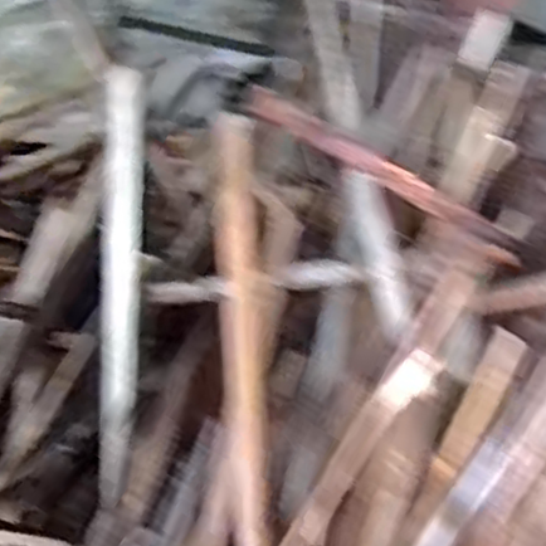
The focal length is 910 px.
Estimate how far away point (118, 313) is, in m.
0.691
